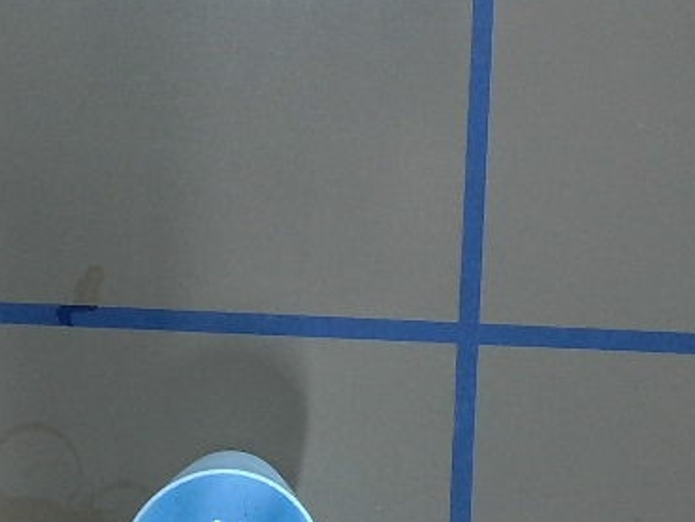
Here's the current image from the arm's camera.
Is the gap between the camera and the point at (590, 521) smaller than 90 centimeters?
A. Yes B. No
A.
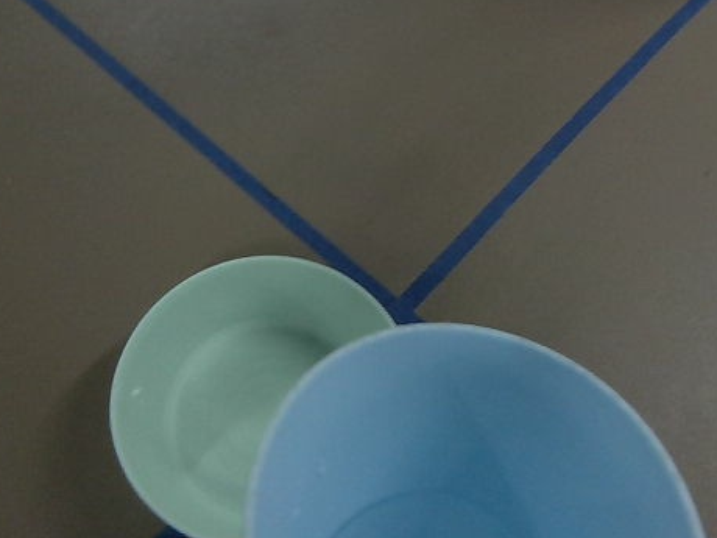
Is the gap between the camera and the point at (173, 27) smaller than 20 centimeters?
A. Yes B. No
B.
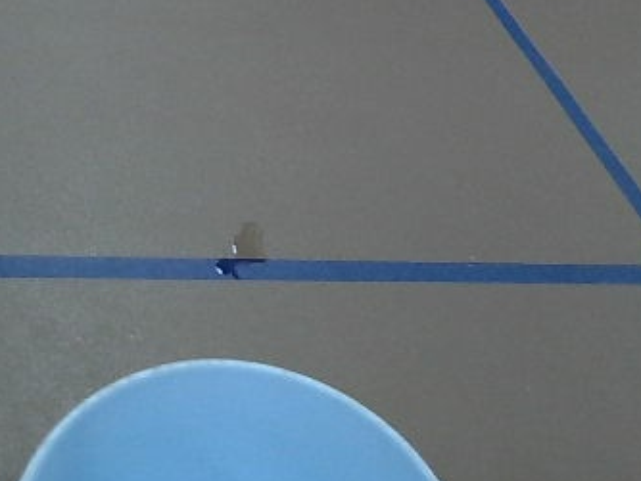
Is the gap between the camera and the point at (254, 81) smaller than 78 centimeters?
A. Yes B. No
A.
